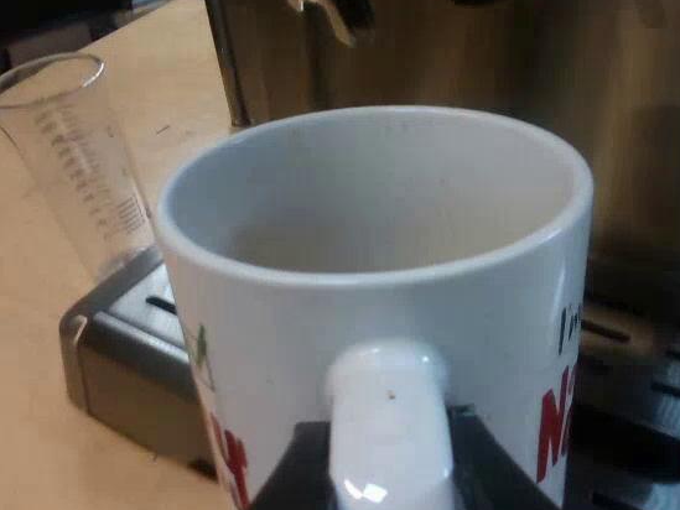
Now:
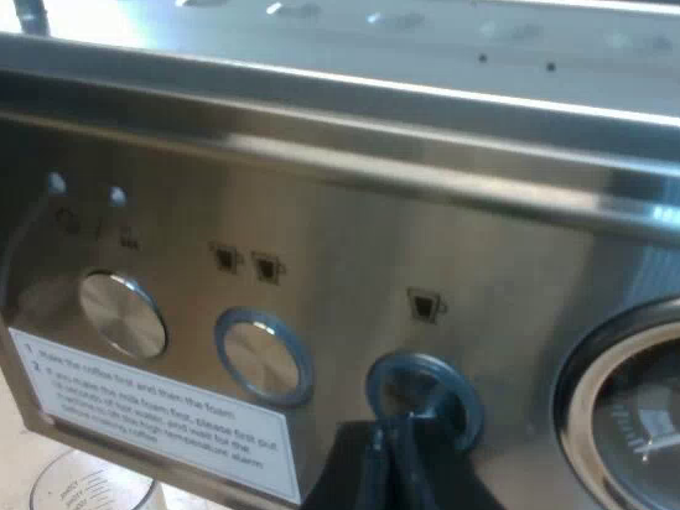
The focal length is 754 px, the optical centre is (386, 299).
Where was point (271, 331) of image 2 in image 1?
out of view
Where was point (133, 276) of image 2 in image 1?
out of view
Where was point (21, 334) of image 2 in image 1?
out of view
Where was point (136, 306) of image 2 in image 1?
out of view
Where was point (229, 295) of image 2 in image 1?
out of view
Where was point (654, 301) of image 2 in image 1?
out of view
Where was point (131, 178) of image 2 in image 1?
out of view
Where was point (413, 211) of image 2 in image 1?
out of view
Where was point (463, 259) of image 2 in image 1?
out of view
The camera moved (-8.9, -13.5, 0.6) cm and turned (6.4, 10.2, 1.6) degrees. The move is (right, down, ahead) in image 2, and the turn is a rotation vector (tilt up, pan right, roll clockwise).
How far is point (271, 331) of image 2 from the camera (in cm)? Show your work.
In image 1: out of view, so can't triangulate
Depth by eye ≈ 12.7 cm
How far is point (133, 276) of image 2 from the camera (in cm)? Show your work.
In image 1: out of view, so can't triangulate
Depth by eye ≈ 13.5 cm
